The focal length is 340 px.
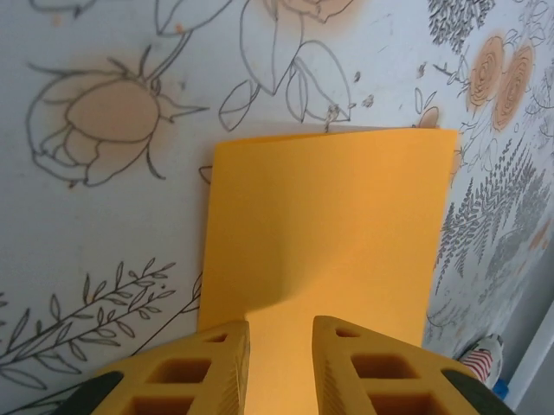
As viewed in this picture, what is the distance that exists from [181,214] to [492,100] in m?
0.15

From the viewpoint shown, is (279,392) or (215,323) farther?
(279,392)

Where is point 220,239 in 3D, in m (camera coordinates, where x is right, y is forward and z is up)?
(-0.012, 0.075, -0.007)

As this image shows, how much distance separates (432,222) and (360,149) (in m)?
0.08

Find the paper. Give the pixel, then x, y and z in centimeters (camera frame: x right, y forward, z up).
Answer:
[329,233], at (1.7, 10.1, -0.8)

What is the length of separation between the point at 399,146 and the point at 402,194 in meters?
0.02

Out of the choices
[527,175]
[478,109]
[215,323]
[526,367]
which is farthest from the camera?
[526,367]

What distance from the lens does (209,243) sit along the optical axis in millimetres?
73

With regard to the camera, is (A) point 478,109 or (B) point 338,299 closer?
(B) point 338,299

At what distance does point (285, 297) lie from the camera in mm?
98

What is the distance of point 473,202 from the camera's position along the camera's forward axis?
188 mm

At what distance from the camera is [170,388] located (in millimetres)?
59

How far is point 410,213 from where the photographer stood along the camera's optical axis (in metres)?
0.13

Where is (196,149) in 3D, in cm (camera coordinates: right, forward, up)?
(-1.4, 6.3, 1.1)

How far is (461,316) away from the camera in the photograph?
28.6cm

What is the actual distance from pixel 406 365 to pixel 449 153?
10.1cm

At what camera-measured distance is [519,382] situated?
0.66 m

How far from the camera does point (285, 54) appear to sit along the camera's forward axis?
6.8 cm
